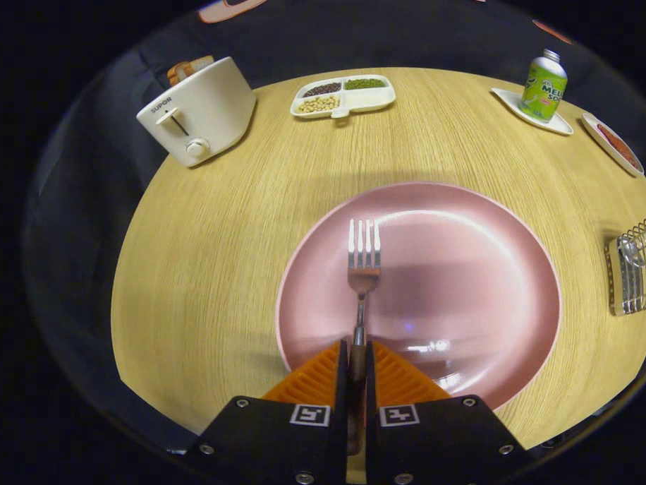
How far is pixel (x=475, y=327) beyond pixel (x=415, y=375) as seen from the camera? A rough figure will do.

About 5 centimetres.

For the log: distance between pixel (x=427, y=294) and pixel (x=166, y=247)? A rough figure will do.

About 33 centimetres.

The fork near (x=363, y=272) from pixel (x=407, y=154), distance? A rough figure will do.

About 16 centimetres.

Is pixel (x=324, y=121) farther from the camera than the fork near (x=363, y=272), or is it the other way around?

Pixel (x=324, y=121).

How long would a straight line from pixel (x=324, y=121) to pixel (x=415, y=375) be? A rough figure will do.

About 35 centimetres.

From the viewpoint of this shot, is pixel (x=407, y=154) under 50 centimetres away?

Yes.

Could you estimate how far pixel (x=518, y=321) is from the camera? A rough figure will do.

About 12 centimetres.

